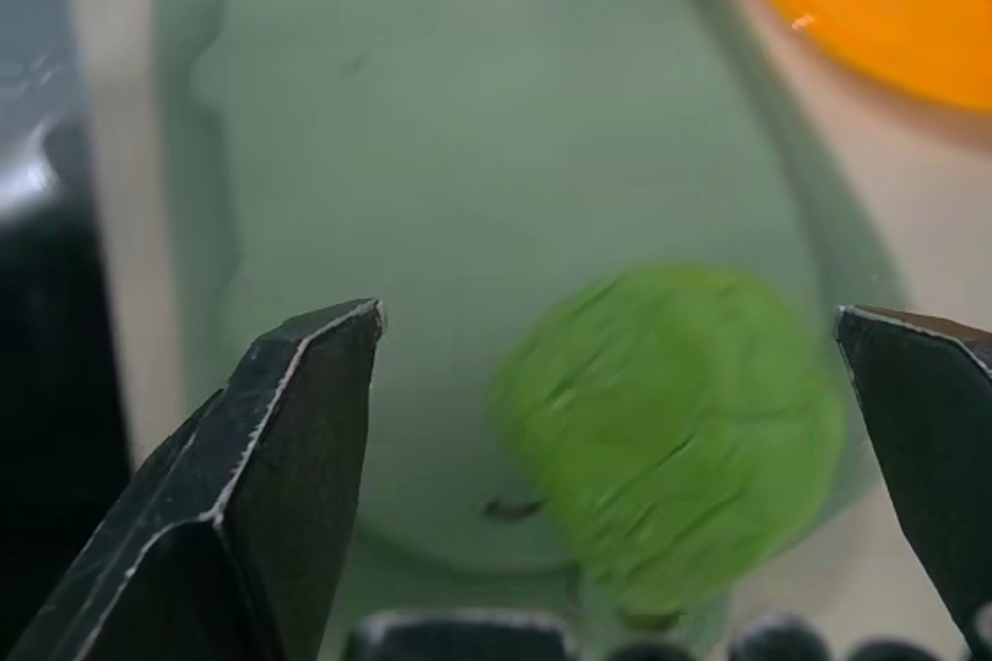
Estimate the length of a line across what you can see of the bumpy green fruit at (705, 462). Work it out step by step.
Physical span ≈ 6.2 cm
Edges: (599, 286), (764, 560)
Span in the image = sqrt((764 - 599)^2 + (560 - 286)^2) = 320 px
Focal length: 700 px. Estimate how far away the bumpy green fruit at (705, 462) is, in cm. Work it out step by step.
Distance = focal length * physical span / span in the image = 700 * 6.2 / 320 = 13.6 cm
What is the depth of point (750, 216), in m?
0.219
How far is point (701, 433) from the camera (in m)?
0.131
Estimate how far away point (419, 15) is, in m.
0.256
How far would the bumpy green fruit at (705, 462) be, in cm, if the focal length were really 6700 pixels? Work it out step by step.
Distance = focal length * physical span / span in the image = 6700 * 6.2 / 320 = 129.8 cm
